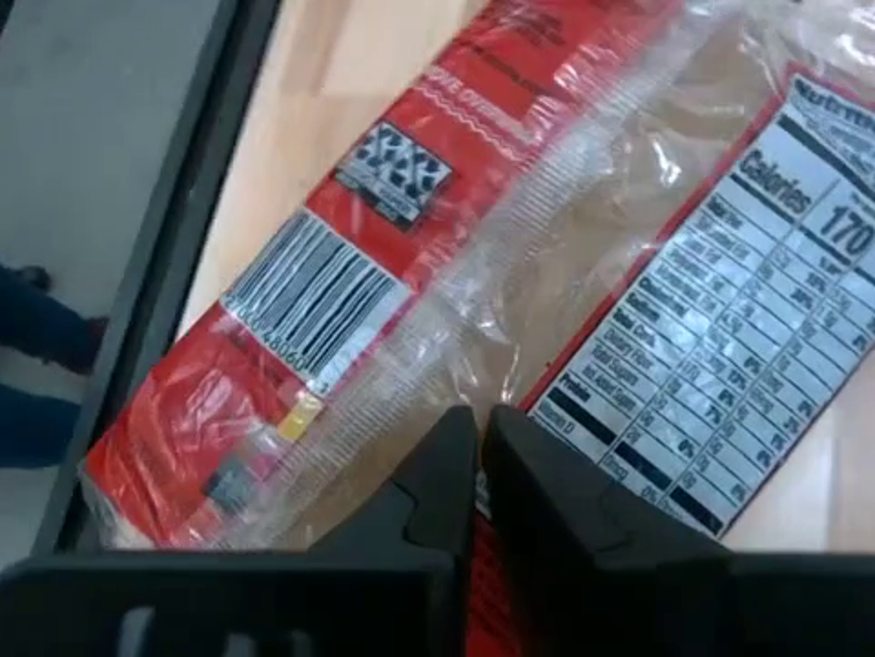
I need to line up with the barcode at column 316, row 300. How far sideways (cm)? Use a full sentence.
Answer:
The left-right offset of the barcode at column 316, row 300 with respect to the end effector is 3.1 centimeters left.
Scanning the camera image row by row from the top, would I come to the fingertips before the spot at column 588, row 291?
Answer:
No.
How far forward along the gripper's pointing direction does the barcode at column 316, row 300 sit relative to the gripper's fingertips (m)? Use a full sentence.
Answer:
Looking down the gripper's axis, the fingertips are behind the barcode at column 316, row 300 by 0.007 meters.
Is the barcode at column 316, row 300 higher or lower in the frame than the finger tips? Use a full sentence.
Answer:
The barcode at column 316, row 300 is higher in the frame.
